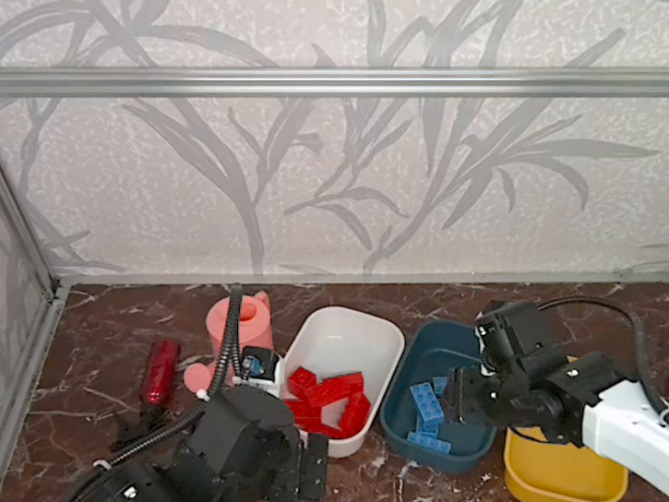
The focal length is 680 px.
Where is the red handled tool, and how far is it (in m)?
(160, 368), 1.063 m
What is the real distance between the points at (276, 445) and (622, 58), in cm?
77.9
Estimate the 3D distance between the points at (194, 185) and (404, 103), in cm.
36.4
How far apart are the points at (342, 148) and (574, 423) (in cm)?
63.3
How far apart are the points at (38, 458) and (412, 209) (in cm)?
71.5
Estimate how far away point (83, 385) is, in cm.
109.0
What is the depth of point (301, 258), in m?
1.24
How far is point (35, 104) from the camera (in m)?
1.00
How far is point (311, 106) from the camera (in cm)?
101.7
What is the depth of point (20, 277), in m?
1.20
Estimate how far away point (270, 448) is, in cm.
54.1
